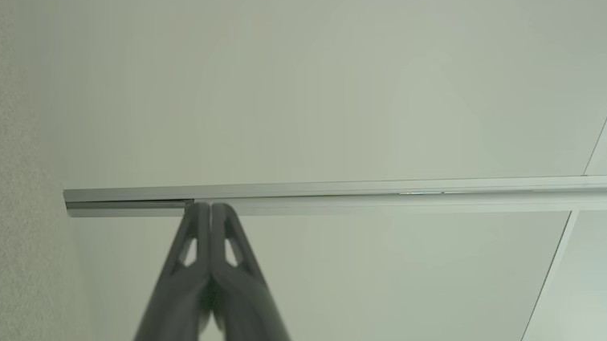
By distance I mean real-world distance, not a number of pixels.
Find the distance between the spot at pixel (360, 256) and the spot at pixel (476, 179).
Approx. 258 millimetres
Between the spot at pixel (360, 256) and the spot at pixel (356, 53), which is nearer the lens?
The spot at pixel (356, 53)
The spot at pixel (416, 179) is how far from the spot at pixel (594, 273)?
Approx. 476 millimetres
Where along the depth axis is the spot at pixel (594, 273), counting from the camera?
Approx. 940 millimetres
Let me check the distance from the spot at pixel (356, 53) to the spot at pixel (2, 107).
Approx. 540 millimetres
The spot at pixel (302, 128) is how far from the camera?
Approx. 711 millimetres
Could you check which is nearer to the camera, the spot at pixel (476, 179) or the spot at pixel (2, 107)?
The spot at pixel (2, 107)
